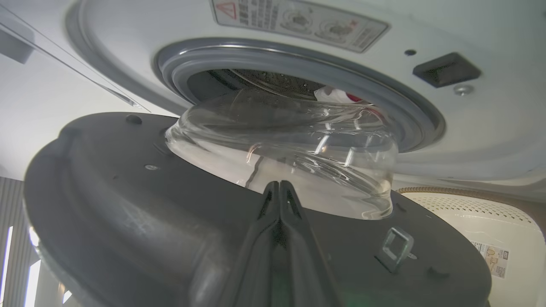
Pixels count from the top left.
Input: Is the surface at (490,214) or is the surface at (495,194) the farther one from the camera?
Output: The surface at (490,214).
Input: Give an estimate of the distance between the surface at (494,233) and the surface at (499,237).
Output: I get 1 cm.
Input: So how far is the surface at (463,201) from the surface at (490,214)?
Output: Somewhere around 6 cm.
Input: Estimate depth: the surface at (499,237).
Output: Looks like 38 cm.
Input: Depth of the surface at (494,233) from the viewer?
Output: Looks like 38 cm.
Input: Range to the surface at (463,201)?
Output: Estimated at 40 cm.
